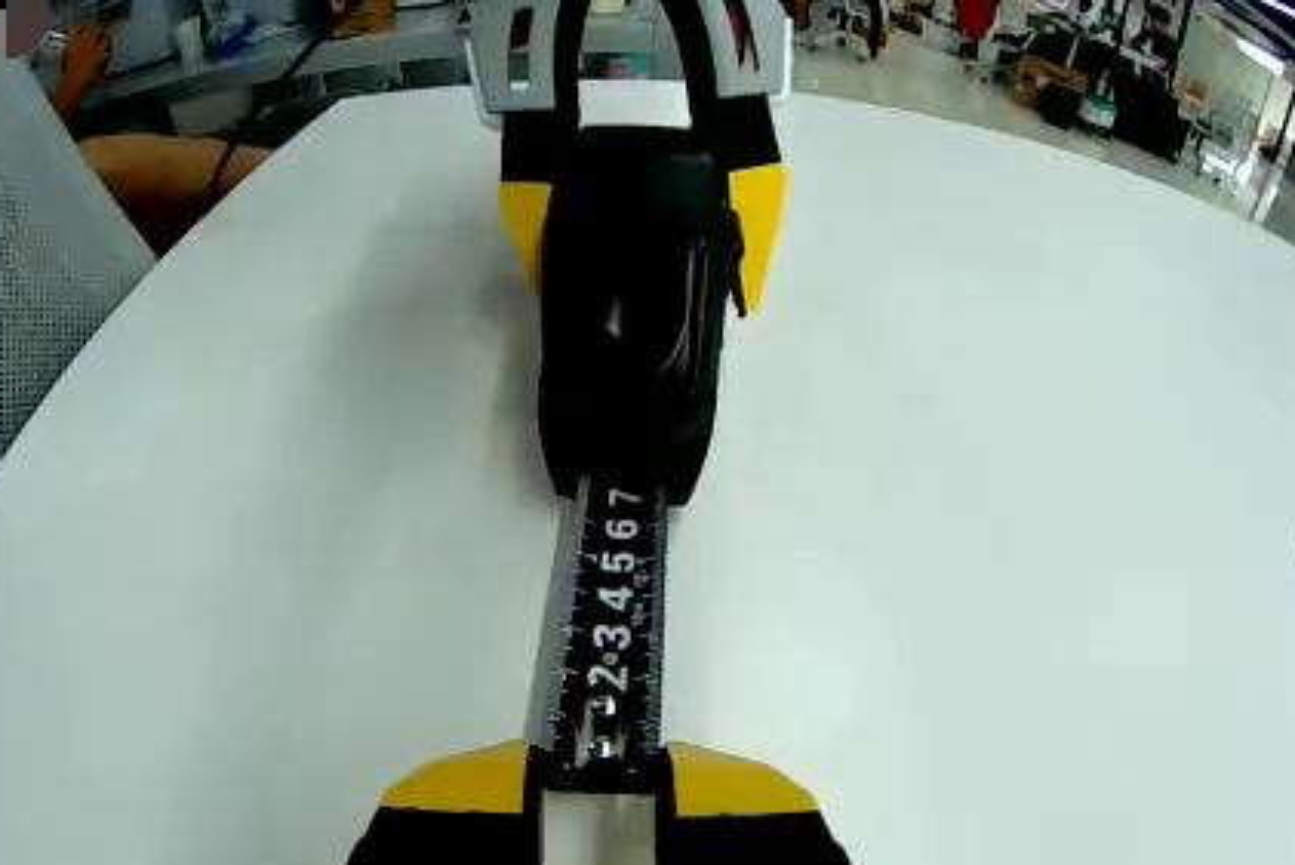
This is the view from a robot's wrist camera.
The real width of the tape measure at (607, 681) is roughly two centimetres.
